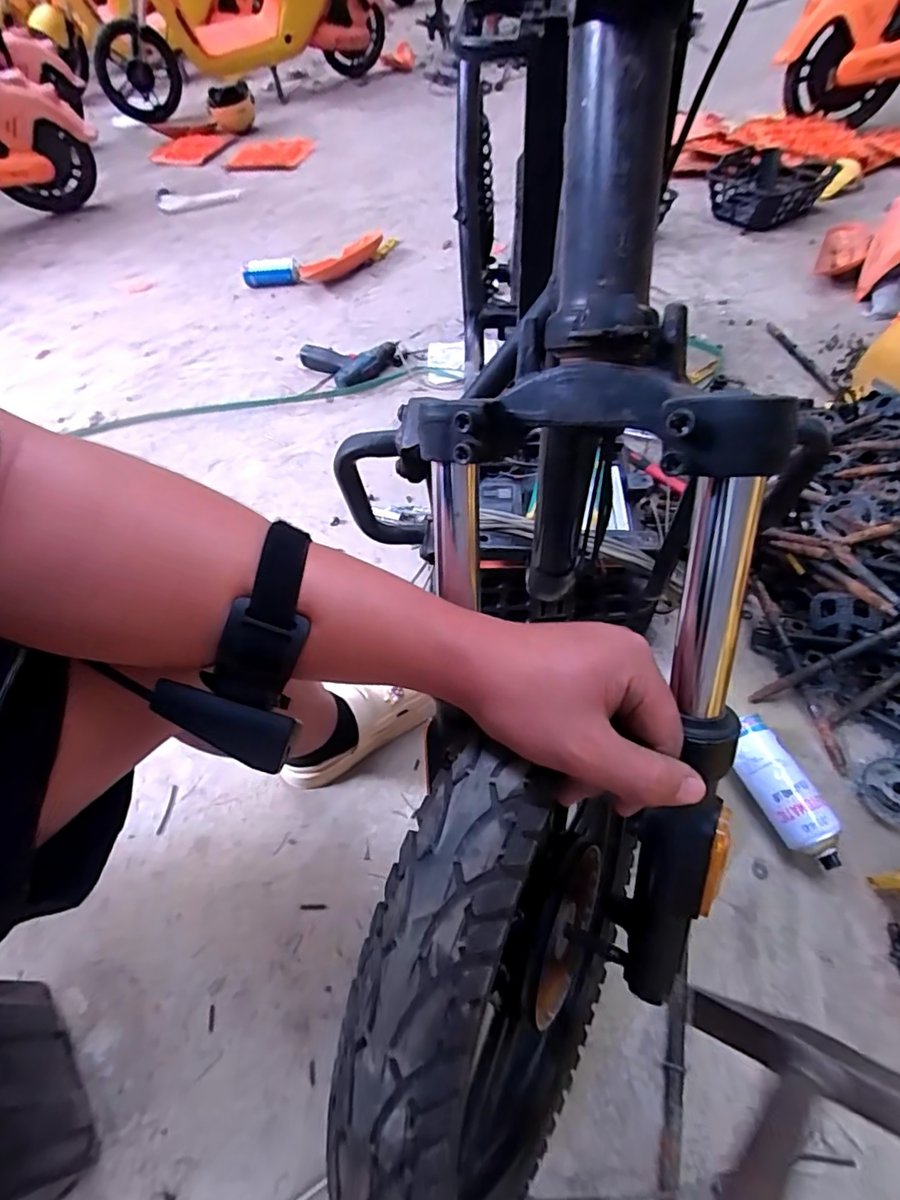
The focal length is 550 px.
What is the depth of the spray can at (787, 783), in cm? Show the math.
Endpoints: (740, 720), (840, 862)
Actual size ~ 22.2 cm
Apparent size = sqrt((840 - 740)**2 + (862 - 720)**2) = 174 px
Distance from the camera = focal length * actual size / apparent size = 550 * 22.2 / 174 = 70.2 cm
